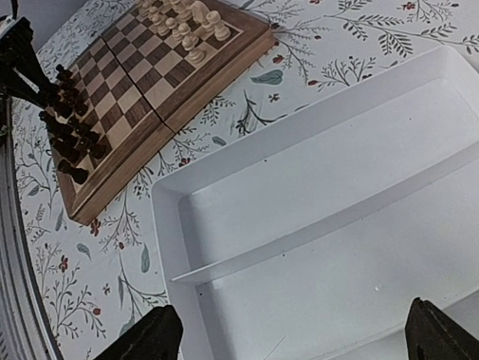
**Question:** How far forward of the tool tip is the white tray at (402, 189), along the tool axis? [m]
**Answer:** 0.115 metres

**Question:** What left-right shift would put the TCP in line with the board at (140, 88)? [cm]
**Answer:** left by 15.9 centimetres

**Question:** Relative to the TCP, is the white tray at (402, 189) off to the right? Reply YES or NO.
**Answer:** YES

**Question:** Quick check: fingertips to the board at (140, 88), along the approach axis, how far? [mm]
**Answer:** 263 millimetres

